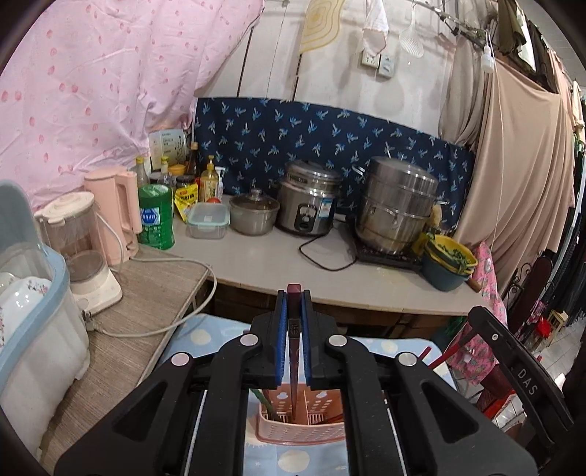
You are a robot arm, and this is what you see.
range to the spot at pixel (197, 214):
74.7 centimetres
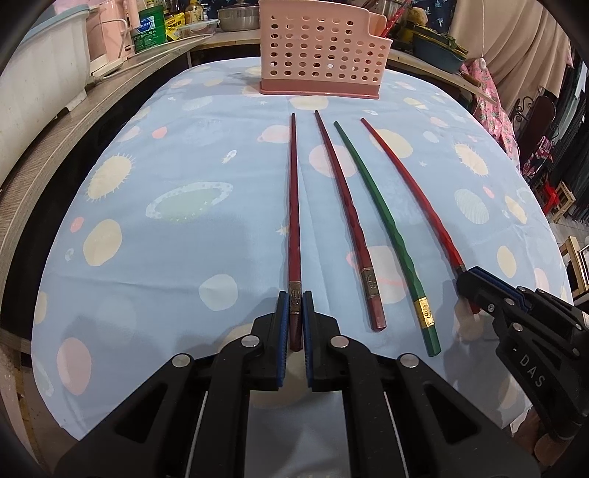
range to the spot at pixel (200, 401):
5.7 centimetres
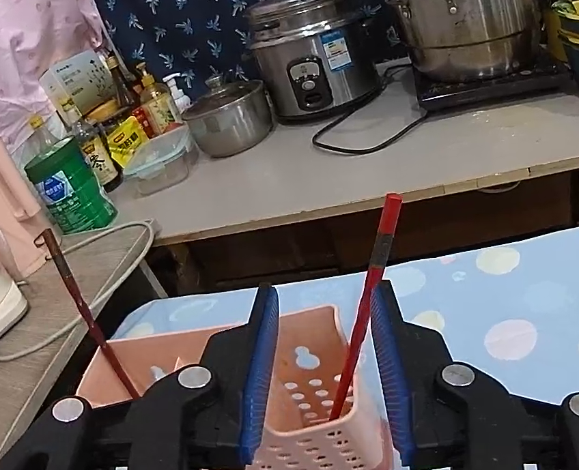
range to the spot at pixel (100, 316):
58.1 centimetres
